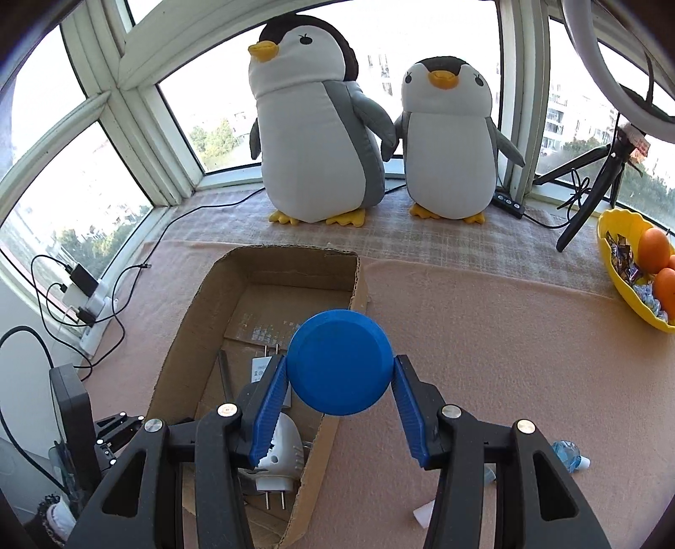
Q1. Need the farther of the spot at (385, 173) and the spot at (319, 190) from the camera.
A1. the spot at (385, 173)

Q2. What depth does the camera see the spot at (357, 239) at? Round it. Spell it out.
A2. thirty-four centimetres

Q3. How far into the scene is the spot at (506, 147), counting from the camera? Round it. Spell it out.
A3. twenty-three centimetres

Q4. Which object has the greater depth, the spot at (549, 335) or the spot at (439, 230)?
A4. the spot at (439, 230)

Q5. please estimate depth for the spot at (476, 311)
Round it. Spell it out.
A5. twenty-five centimetres

